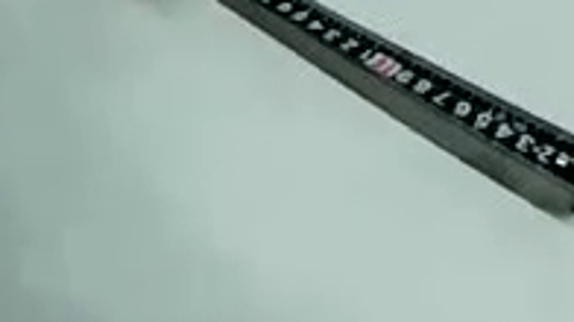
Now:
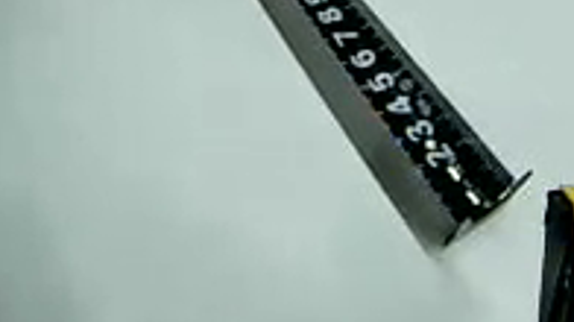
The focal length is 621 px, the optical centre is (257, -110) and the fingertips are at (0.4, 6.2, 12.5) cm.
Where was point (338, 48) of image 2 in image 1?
[441, 107]
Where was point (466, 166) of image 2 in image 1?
[568, 152]
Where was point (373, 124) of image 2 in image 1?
[487, 150]
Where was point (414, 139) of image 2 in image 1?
[523, 149]
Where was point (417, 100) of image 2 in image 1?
[513, 124]
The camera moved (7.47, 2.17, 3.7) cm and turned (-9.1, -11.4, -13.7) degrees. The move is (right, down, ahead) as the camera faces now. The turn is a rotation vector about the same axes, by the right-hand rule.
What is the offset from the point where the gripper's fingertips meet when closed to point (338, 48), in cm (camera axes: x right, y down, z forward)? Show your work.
Same point in image 1: (441, 107)
Lens distortion: large, but it mostly cancels out here
Without the rotation = (441, 107) rotated by (9.1, 11.4, 13.7) degrees = (523, 66)
Parallax in x = 523 - 338 = 185 px
Pixels from centre = 523 - 257 = 266 px
Depth = (focal length · move right - pixels from centre · move ahead) / parallax = (621 · 7.47 - 266 · 3.7) / 185 = (4638.87 - 984.2) / 185 = 3654.67 / 185 = 19.8 cm
Right of the camera ≈ 2.7 cm
Down from the camera ≈ 5.2 cm
Offset = (right, down, depth) - fingertips = (2.7, 5.2, 19.8) - (0.4, 6.2, 12.5) = (2.3, -1.0, 7.3) cm
Would closing now pinch that exact spot? no
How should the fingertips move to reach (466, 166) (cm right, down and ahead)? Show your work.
Same point in image 1: (568, 152)
Lens distortion: too large to triangulate
Depth by eye ≈ 15.2 cm
Right of the camera ≈ 5.8 cm
Down from the camera ≈ 7.6 cm
Offset = (right, down, depth) - fingertips = (5.8, 7.6, 15.2) - (0.4, 6.2, 12.5) = (5.4, 1.4, 2.7) cm
Would closing now pinch that exact spot? no
